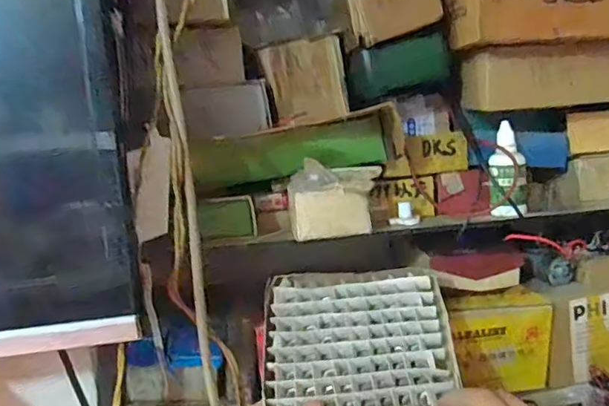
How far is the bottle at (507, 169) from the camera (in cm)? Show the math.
Opposite edges: (506, 119), (507, 218)
Physical span ~ 9.6 cm
Span in pixels = sqrt((507 - 506)**2 + (218 - 119)**2) = 99 px
Focal length ~ 540 px
Distance = focal length * physical span / span in pixels = 540 * 9.6 / 99 = 52.4 cm
